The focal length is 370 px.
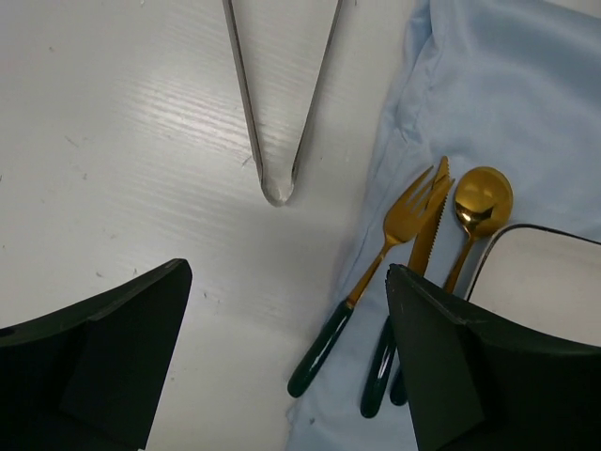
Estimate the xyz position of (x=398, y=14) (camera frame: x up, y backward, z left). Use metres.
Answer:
(0.134, -0.229, -0.061)

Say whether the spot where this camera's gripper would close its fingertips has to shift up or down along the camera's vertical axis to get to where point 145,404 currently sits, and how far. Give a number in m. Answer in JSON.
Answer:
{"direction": "down", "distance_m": 0.037}

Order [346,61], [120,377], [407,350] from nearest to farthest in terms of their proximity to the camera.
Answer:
1. [120,377]
2. [407,350]
3. [346,61]

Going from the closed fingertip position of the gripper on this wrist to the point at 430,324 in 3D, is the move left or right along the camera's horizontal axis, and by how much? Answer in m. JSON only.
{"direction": "right", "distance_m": 0.042}

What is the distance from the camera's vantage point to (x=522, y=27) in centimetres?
21.4

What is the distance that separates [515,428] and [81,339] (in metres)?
0.087

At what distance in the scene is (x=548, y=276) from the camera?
239 millimetres

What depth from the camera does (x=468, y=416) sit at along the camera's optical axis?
0.078m

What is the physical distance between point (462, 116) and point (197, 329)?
232mm

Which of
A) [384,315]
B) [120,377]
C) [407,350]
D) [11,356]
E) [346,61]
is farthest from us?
[384,315]

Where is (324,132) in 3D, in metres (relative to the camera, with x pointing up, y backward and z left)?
(0.064, -0.242, -0.016)

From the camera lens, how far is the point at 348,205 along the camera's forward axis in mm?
251

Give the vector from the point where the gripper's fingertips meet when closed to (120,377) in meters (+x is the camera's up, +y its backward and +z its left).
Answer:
(-0.022, 0.053, 0.041)

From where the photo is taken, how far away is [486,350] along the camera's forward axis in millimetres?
70

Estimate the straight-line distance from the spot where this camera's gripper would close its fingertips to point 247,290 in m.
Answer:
0.120

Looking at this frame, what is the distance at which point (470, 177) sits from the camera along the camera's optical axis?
245 mm

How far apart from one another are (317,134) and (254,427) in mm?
223

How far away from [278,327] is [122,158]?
158 millimetres

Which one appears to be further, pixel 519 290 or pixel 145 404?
pixel 519 290

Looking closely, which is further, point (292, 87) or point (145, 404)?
point (292, 87)

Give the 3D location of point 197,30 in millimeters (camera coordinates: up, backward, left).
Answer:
(125, -230, 65)

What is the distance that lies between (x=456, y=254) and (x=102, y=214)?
245 millimetres

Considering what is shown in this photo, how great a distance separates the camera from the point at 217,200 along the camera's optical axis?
250 mm

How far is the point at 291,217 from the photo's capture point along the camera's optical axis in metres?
0.252

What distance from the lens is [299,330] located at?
0.268 metres

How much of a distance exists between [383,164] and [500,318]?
0.157m
